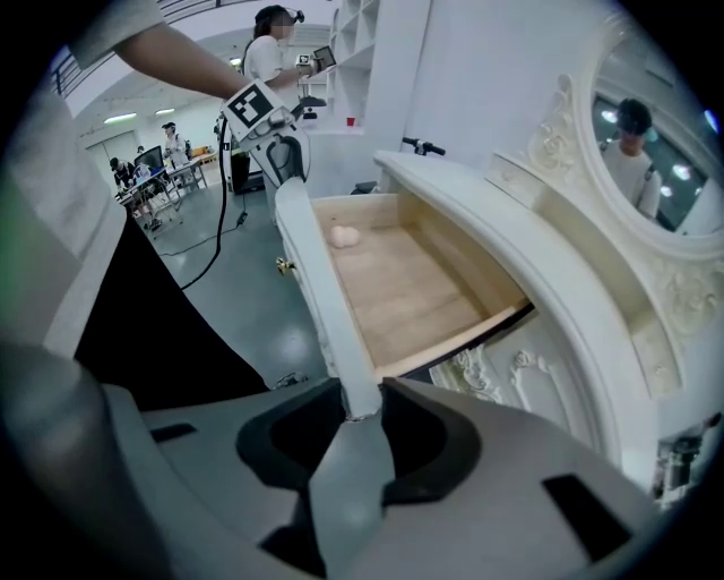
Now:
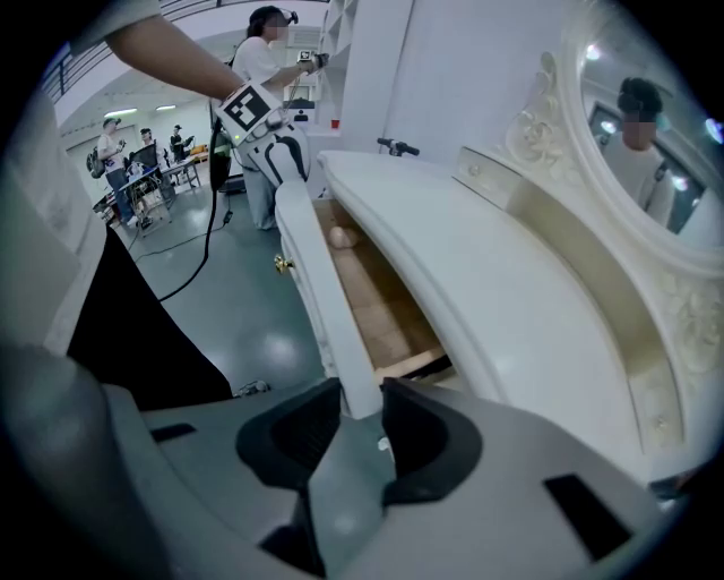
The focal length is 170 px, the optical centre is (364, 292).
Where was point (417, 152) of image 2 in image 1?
[443, 152]
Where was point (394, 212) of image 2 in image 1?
[480, 211]
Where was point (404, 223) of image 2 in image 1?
[491, 220]
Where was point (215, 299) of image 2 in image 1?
[239, 297]
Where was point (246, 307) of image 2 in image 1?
[272, 303]
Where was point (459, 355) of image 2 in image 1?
[544, 295]
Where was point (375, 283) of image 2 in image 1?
[441, 267]
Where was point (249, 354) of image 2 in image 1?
[281, 348]
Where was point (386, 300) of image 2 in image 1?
[454, 280]
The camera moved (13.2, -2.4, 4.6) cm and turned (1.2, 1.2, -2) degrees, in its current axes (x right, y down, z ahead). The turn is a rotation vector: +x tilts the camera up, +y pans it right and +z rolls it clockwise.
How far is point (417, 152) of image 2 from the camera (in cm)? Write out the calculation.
Match in image 1: (443, 152)
Lens distortion: too large to triangulate
Depth: about 52.7 cm
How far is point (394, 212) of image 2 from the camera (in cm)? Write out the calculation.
Match in image 1: (480, 211)
Lens distortion: too large to triangulate
Depth: about 15.7 cm
